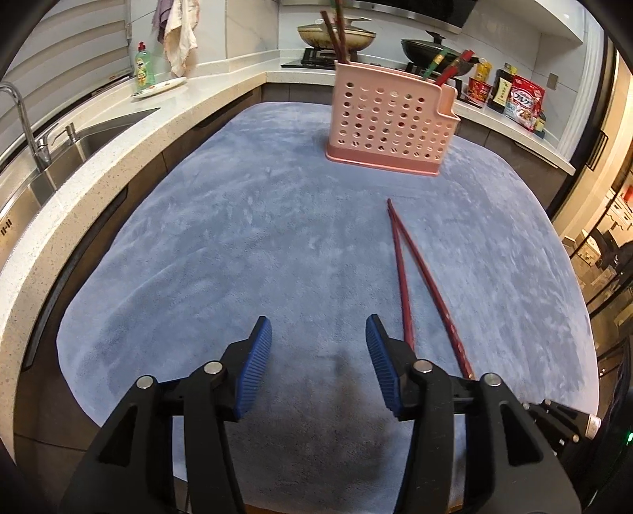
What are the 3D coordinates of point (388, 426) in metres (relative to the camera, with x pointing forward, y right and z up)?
(0.137, 0.050, -0.121)

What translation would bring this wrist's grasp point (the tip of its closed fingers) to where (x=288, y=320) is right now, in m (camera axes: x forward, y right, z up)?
(0.054, -0.022, -0.015)

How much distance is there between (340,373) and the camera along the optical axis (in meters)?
0.162

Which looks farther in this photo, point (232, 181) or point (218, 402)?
point (232, 181)

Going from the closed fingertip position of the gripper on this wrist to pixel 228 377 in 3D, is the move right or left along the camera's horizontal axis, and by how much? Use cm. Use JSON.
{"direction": "left", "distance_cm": 3.0}

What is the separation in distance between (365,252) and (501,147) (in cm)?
86.1

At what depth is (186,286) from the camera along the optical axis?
0.192m

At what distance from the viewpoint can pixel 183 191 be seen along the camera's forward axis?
0.272 meters

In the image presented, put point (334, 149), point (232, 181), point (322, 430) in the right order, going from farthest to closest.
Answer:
1. point (334, 149)
2. point (232, 181)
3. point (322, 430)

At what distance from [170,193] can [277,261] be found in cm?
18.7

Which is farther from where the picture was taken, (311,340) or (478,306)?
(478,306)

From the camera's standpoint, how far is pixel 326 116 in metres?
0.461

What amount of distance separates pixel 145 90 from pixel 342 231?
88.8cm

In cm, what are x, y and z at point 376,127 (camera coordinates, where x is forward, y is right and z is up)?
(28.9, 7.9, 17.3)

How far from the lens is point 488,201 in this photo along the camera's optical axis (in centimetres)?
32.1

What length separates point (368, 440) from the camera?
0.131 meters

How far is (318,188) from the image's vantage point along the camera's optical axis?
288mm

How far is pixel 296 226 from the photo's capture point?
0.246m

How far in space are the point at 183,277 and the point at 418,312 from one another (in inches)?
8.34

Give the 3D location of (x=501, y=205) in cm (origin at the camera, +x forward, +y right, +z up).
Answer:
(32.3, 31.6, 8.7)

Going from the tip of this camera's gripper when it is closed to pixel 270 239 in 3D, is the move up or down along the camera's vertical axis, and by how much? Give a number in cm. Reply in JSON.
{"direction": "up", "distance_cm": 5.2}

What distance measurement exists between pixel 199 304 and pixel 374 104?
30.1 centimetres

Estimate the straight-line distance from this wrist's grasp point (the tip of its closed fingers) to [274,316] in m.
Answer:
0.065

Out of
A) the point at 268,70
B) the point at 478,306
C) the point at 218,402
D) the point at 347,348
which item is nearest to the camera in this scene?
the point at 218,402

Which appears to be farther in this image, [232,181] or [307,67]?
[307,67]

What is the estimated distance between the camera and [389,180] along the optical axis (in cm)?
31.8

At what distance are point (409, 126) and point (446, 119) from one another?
6.0 centimetres
